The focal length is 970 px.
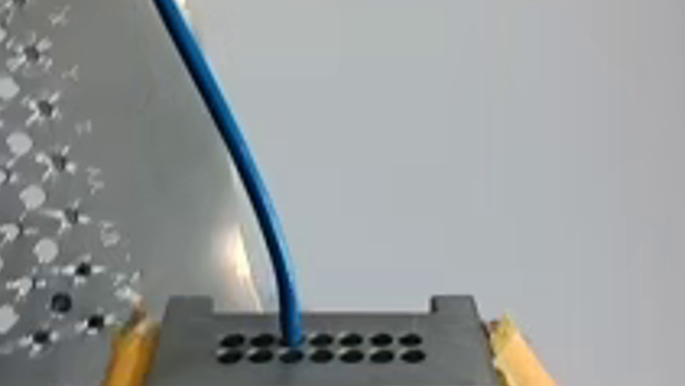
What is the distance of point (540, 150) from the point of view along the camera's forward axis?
113.3cm

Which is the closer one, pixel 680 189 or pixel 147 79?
pixel 147 79

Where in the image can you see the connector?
[323, 364]

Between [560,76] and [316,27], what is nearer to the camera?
[316,27]

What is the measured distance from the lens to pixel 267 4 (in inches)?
40.78

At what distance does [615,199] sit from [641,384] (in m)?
0.220

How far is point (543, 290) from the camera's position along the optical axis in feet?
3.691

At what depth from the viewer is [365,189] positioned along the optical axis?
105.4 centimetres

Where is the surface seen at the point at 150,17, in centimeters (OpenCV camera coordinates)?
(-7.2, -6.6, 36.9)

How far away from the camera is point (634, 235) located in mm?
1173

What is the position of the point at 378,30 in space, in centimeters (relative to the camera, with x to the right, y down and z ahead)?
(3.9, -17.7, 107.1)

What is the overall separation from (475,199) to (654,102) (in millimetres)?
267

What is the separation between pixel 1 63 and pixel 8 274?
7.6 cm

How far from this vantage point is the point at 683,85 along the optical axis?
1.205 meters

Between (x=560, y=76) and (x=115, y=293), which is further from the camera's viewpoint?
(x=560, y=76)

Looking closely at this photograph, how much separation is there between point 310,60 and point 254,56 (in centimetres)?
6.0

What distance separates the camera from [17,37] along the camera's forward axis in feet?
1.150

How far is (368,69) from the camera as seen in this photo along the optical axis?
1.064 metres
